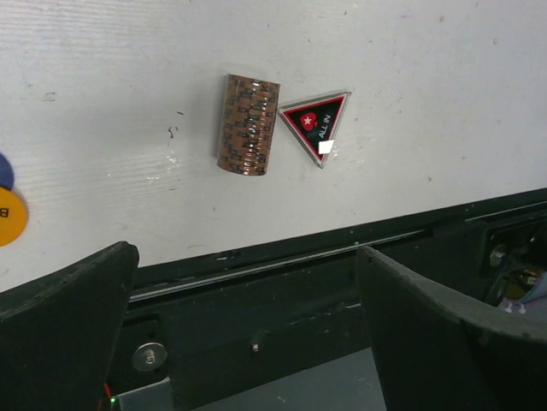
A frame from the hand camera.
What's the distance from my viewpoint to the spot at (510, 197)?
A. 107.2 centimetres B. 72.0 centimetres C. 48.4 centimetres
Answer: C. 48.4 centimetres
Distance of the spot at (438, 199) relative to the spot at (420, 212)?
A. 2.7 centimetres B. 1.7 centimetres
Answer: A. 2.7 centimetres
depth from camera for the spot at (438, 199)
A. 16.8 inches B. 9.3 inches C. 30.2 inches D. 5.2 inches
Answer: A. 16.8 inches
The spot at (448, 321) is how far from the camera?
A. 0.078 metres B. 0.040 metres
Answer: A. 0.078 metres
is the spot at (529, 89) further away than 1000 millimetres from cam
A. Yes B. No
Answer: B. No
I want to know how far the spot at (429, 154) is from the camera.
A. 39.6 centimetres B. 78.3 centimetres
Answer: A. 39.6 centimetres
